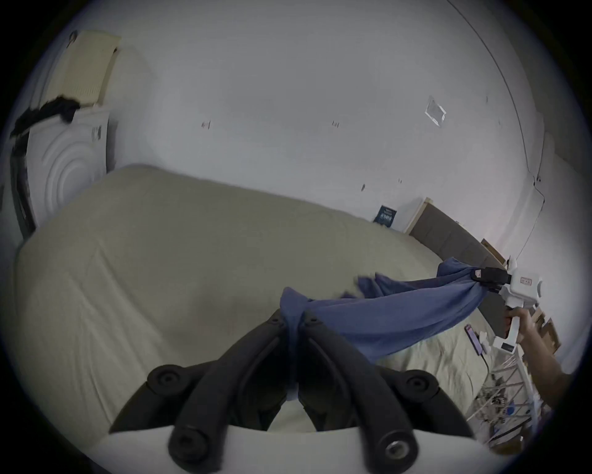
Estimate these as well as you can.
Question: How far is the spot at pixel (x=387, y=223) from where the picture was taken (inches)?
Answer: roughly 48.7 inches

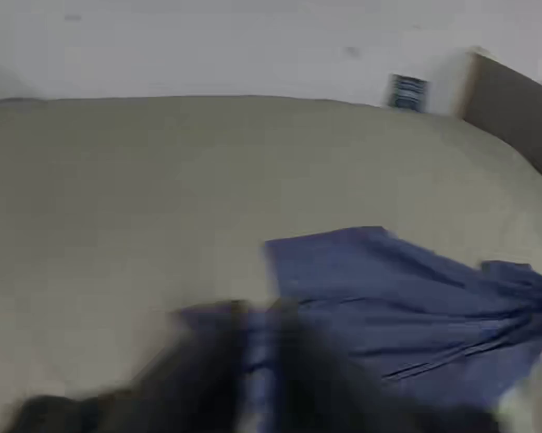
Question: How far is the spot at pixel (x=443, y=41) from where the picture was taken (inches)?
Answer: roughly 37.0 inches

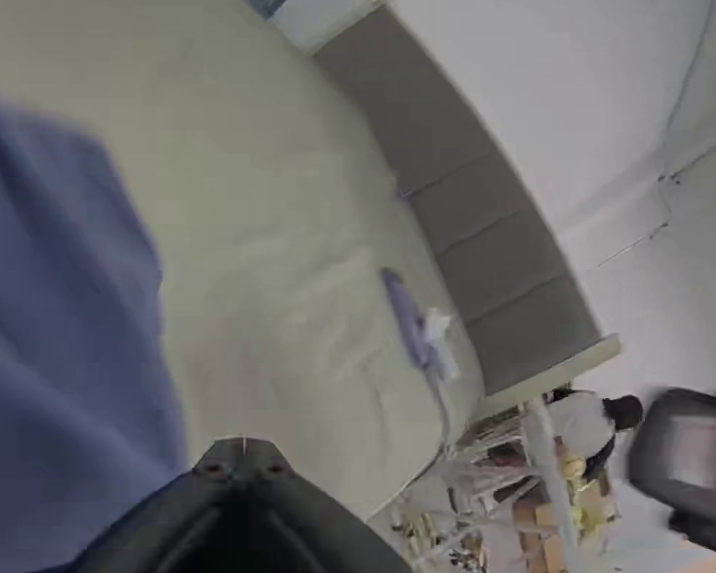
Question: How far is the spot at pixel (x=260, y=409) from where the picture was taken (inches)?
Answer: roughly 9.5 inches

